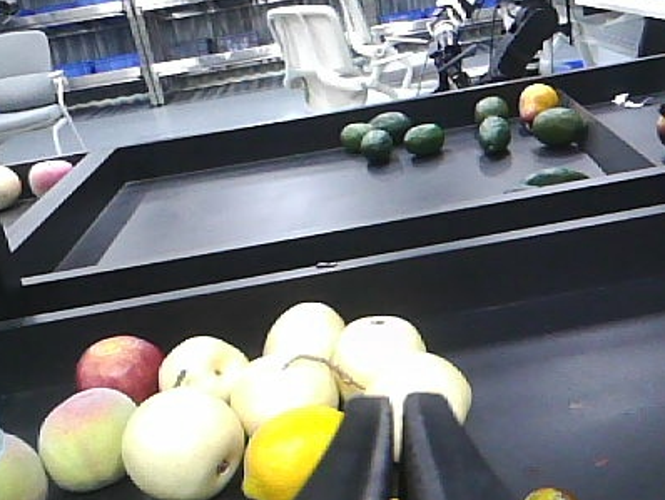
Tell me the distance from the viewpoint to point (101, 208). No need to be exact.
1.43 meters

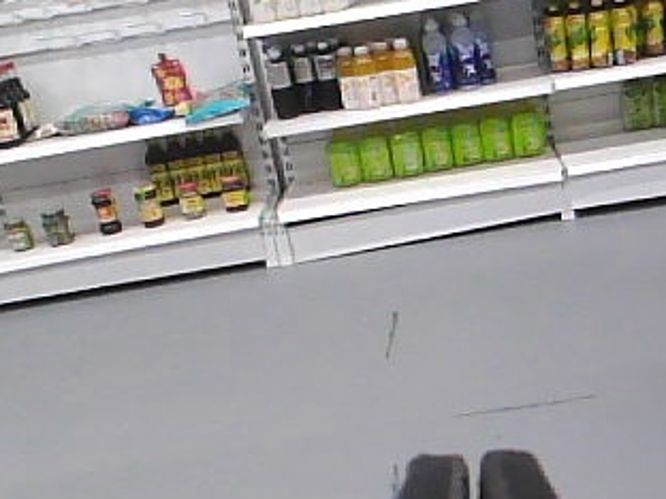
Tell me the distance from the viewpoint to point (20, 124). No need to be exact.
3.38 meters

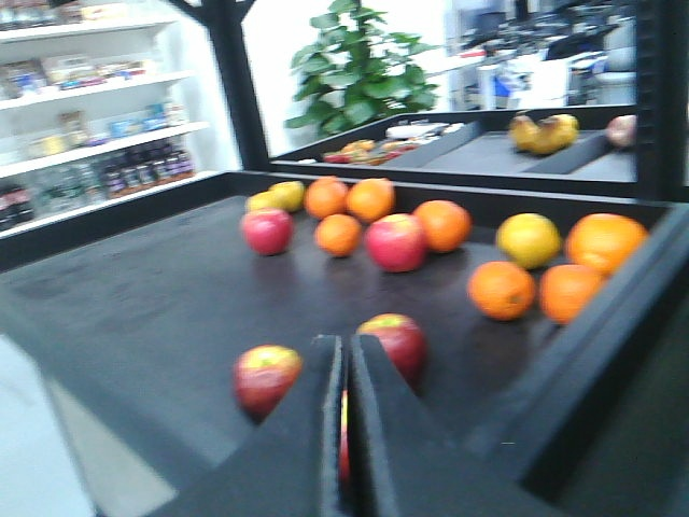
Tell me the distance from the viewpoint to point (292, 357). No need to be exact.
0.54 meters

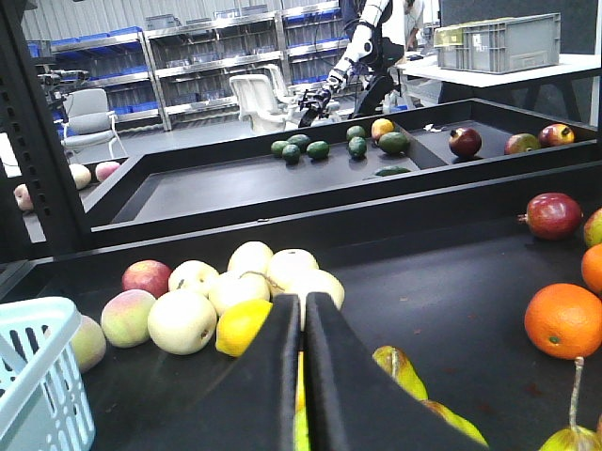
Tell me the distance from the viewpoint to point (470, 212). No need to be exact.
0.86 meters

